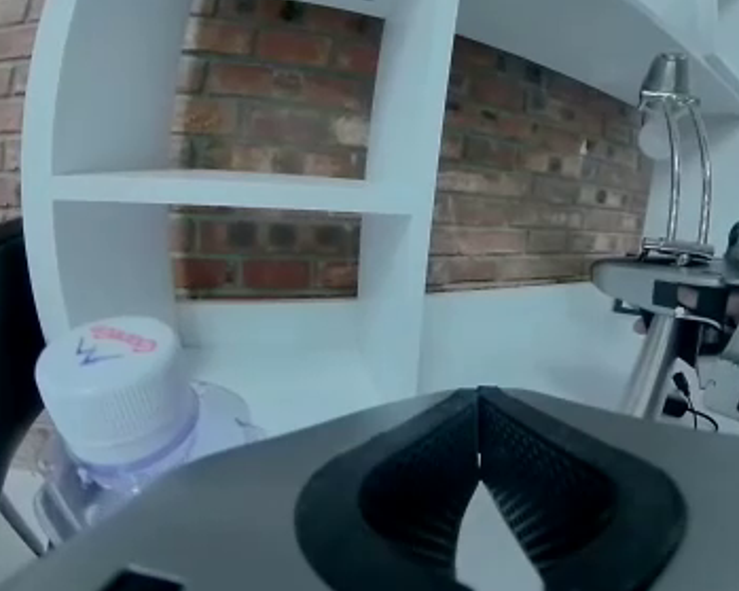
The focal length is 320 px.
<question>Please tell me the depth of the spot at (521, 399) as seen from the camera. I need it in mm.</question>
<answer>The depth is 98mm.</answer>
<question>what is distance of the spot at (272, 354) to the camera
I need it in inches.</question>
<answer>19.0in or so.</answer>
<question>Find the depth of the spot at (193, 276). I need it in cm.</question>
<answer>The camera is 50.6cm from the spot at (193, 276).</answer>
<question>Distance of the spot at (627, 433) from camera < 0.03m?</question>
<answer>No</answer>
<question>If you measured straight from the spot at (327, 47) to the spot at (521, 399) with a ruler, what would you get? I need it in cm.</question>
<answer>roughly 52.0cm</answer>
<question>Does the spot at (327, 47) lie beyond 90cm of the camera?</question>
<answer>No</answer>
